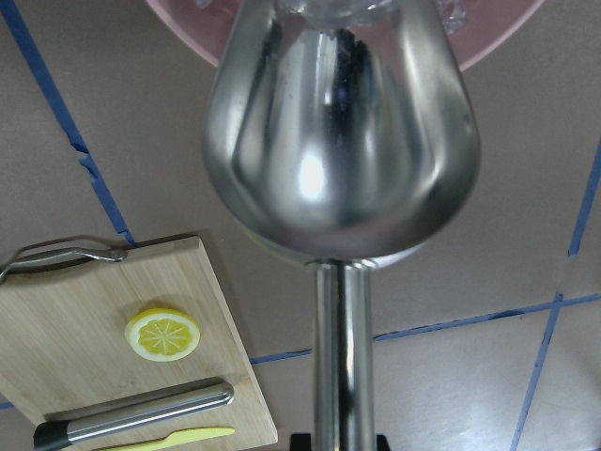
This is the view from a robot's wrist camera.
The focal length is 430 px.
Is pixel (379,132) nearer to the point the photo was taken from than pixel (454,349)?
yes
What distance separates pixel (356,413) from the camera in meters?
0.108 metres
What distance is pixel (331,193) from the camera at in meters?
0.118 metres
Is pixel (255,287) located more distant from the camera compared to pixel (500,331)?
no
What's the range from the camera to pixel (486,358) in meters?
0.516 metres
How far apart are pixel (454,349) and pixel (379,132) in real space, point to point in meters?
0.444 metres
